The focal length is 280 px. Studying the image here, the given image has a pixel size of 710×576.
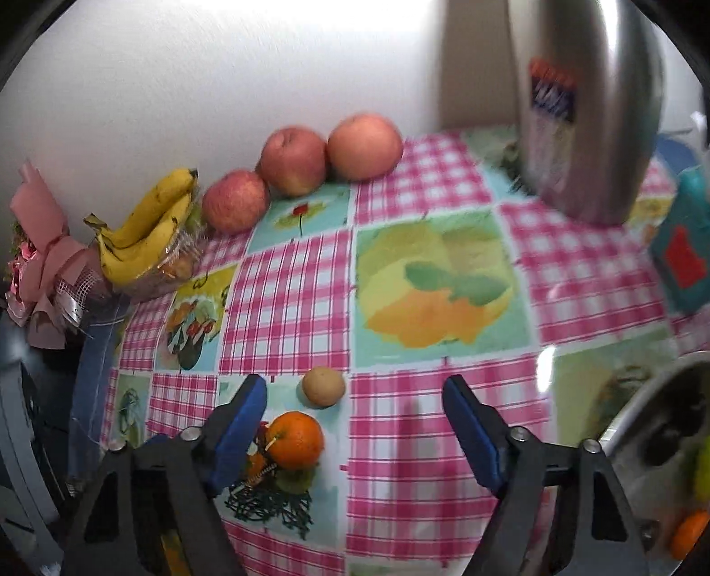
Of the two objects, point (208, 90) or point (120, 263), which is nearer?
point (208, 90)

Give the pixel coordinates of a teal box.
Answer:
(685,253)

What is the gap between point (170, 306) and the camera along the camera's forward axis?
0.954 ft

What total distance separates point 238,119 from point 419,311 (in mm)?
289

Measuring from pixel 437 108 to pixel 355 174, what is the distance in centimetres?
12.5

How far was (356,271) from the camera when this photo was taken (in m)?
0.21

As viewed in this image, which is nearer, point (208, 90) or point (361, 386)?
point (361, 386)

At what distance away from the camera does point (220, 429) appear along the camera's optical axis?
2.88 inches

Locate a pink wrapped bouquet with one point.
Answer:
[43, 266]

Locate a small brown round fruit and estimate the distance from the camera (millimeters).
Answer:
(323, 386), 153 millimeters

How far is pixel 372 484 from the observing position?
0.13 m

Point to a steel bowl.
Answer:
[647,442]

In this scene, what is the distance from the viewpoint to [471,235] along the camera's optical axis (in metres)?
0.19

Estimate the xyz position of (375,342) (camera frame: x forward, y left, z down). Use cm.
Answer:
(17.6, -1.3, 3.5)

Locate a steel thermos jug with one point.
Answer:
[584, 104]

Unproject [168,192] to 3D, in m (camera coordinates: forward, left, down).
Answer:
(0.261, 0.220, -0.117)

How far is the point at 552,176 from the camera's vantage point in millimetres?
156

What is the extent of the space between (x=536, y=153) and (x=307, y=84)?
0.23 metres

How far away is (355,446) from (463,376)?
0.254 ft

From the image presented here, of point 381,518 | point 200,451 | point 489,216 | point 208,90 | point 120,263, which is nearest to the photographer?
point 200,451

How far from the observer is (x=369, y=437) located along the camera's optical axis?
14.8 centimetres

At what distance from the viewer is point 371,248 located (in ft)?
0.71
